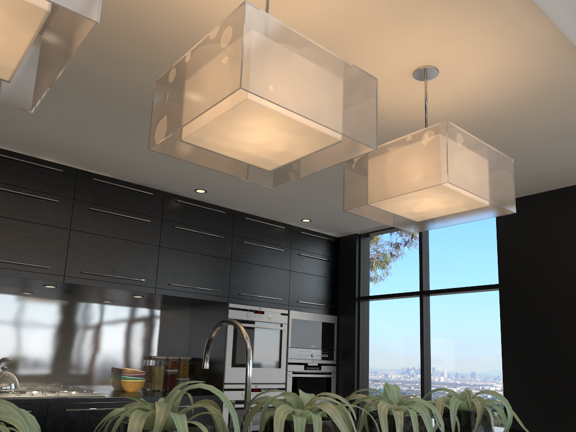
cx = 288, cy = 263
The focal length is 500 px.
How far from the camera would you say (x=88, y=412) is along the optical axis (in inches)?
142

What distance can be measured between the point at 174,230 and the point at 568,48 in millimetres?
3093

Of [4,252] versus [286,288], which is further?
[286,288]

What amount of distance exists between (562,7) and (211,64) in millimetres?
1620

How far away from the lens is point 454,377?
4.37m

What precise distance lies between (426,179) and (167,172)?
7.85ft

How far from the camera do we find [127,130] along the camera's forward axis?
3.12 m

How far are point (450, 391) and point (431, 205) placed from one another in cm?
86

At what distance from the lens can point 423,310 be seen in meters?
4.65

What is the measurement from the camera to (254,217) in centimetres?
482

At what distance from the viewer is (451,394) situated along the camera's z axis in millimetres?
1795

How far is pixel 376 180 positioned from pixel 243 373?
2.84 m

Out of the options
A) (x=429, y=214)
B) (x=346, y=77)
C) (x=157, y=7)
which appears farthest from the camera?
(x=429, y=214)

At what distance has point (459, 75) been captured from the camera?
2.39 m

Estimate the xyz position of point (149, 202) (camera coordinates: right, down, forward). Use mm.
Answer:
(-1147, -510, 4125)

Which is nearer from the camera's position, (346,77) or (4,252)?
(346,77)

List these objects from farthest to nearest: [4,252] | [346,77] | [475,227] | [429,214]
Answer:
[475,227] > [4,252] > [429,214] > [346,77]

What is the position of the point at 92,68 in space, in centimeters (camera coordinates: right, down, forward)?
(-97, -96, 246)

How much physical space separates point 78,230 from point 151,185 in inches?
28.0

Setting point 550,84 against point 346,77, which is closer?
point 346,77

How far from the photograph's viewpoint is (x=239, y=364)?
4509 millimetres

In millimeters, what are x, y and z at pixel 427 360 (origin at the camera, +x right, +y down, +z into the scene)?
(1294, 895, 4597)

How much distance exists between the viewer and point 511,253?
159 inches
